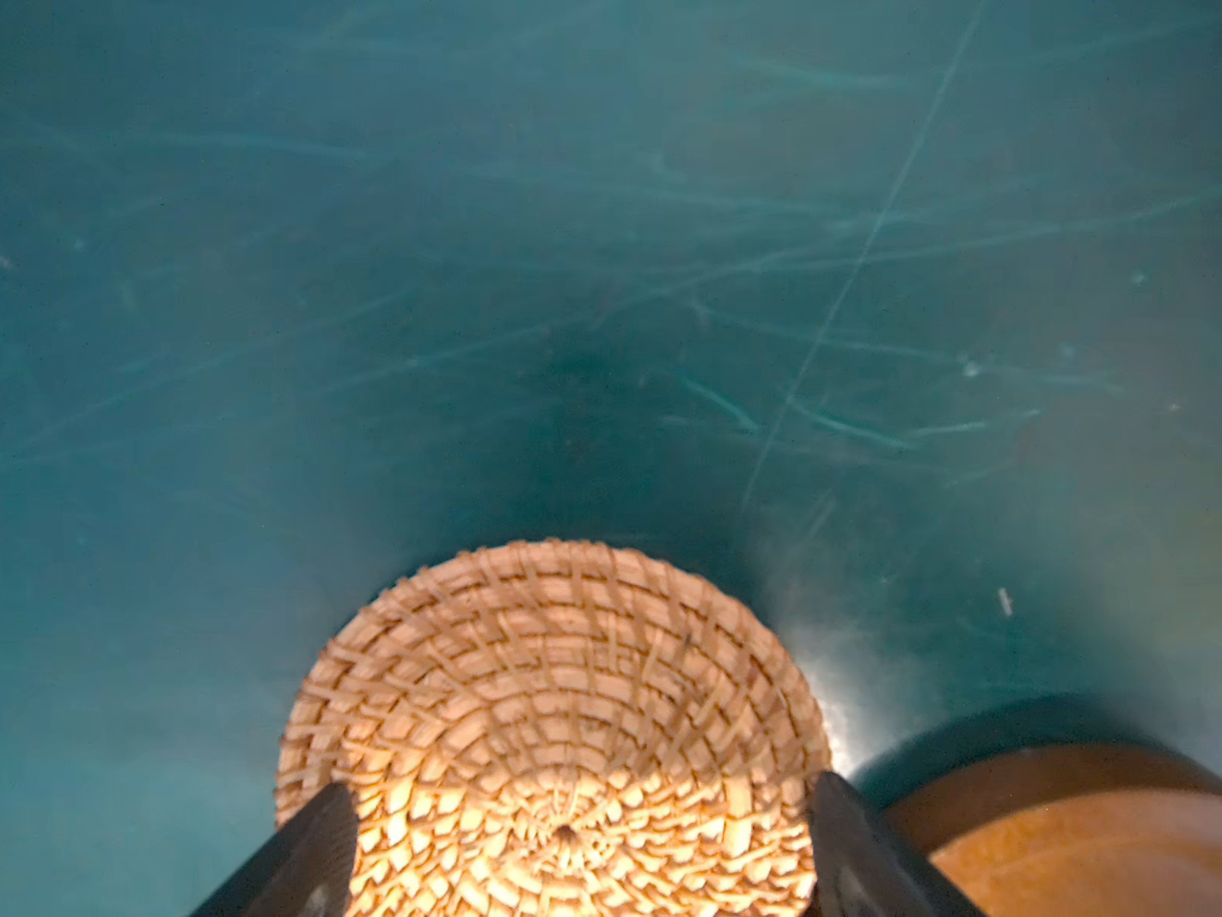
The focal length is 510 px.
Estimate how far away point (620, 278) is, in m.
0.079
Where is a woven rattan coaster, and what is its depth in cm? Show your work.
Pixel: (567, 724)
Opposite edges: (286, 729), (822, 729)
Apparent span = 822 - 286 = 536 px
Actual span: about 9.0 cm
Distance = focal length * actual span / apparent span = 510 * 9.0 / 536 = 8.6 cm
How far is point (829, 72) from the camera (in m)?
0.072
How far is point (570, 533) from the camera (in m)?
0.088
